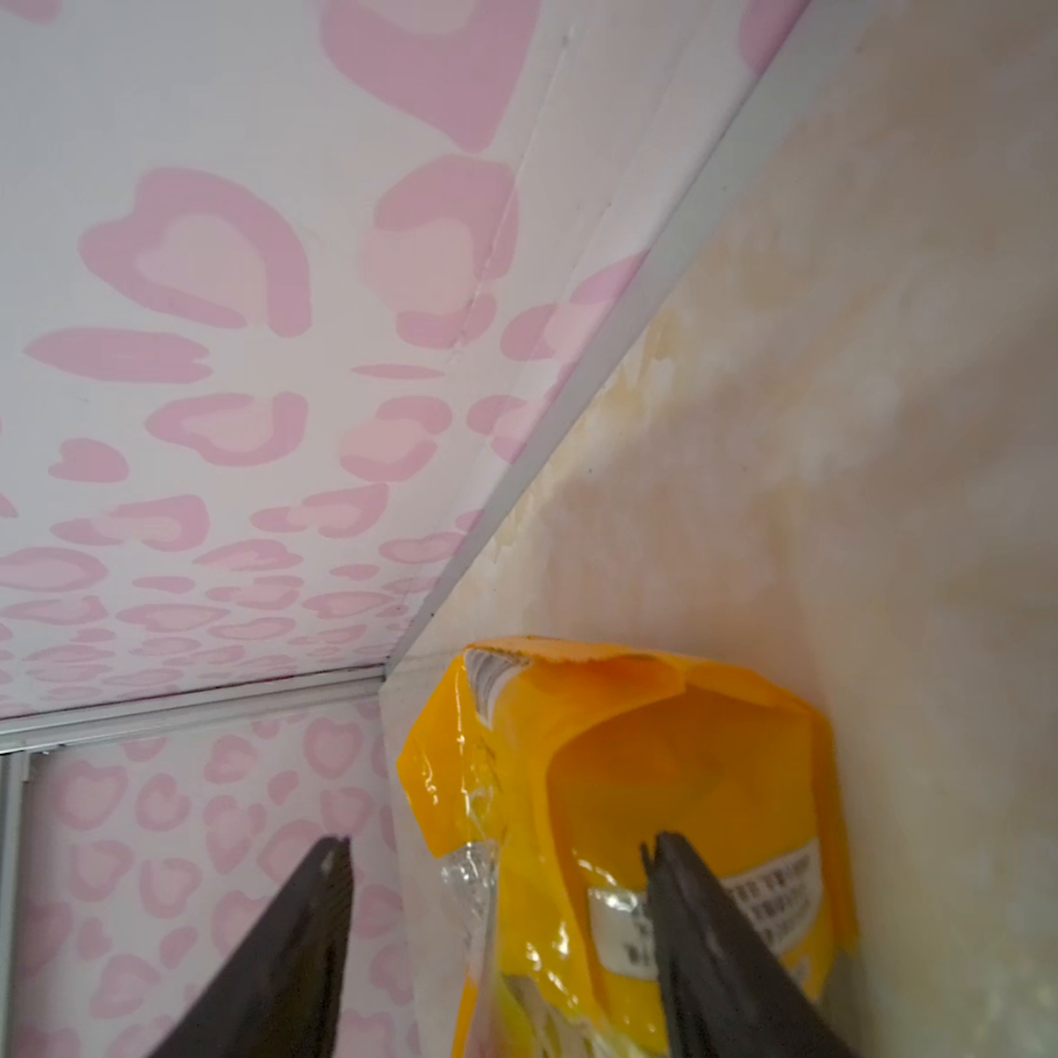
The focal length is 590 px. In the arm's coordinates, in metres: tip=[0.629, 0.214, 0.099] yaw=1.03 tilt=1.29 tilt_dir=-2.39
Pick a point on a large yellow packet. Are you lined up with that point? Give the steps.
Large yellow packet: pixel (719, 765)
Going straight down, the gripper lands at: (729, 813)
Error right in the picture ≈ -0.007 m
Error up in the picture ≈ 0.004 m
Picture right, in the arm's axes = (cos(yaw), sin(yaw)) = (cos(1.03), sin(1.03)) = (0.515, 0.857)
Picture up, in the arm's axes = (-sin(yaw), cos(yaw)) = (-0.857, 0.515)
Move = error right × picture right + error up × picture up = -0.007 × (0.515, 0.857) + 0.004 × (-0.857, 0.515) = (-0.007, -0.004) m
New position = tip + move = (0.629, 0.214) + (-0.007, -0.004) = (0.622, 0.210) m
Distance to move = √((-0.007)² + (-0.004)²) = 0.008 m
Lined up (within 0.02 m)? 0.008 < 0.02, so yes
